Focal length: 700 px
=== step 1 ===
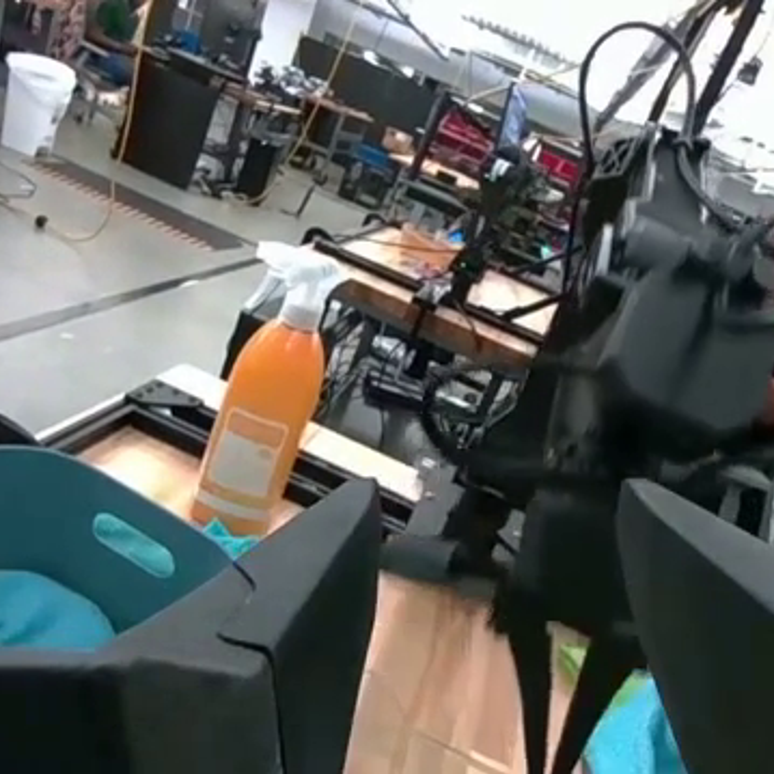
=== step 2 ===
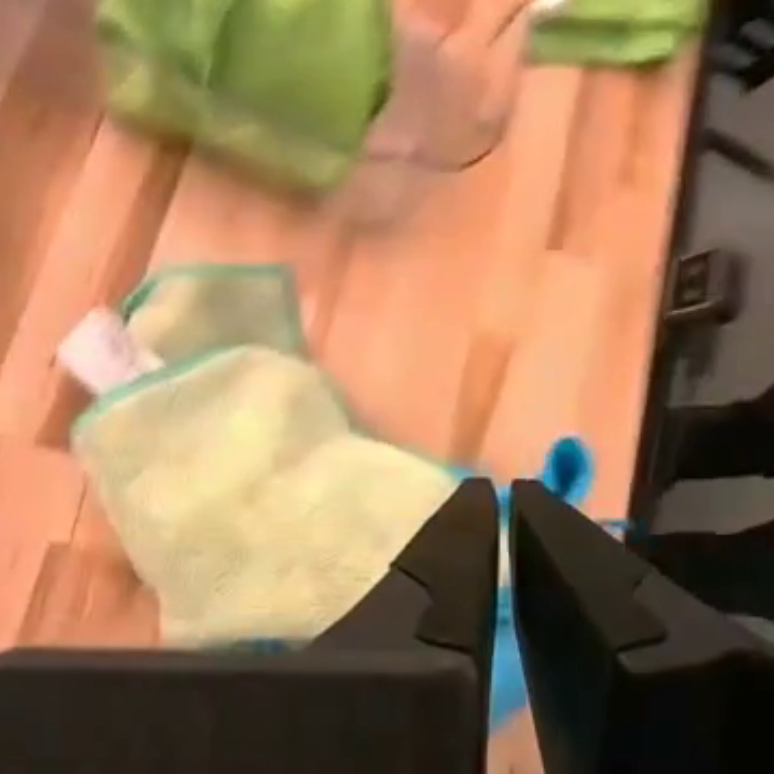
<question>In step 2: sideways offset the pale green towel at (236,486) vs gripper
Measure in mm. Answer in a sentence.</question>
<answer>The side offset from the fingertips to the pale green towel at (236,486) works out to 102 mm left.</answer>
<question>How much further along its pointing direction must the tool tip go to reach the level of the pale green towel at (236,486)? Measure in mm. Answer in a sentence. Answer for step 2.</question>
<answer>The pale green towel at (236,486) lies ahead of the gripper tips, along the gripper axis, by 176 mm.</answer>
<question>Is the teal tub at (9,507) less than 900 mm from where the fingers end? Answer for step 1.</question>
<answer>yes</answer>
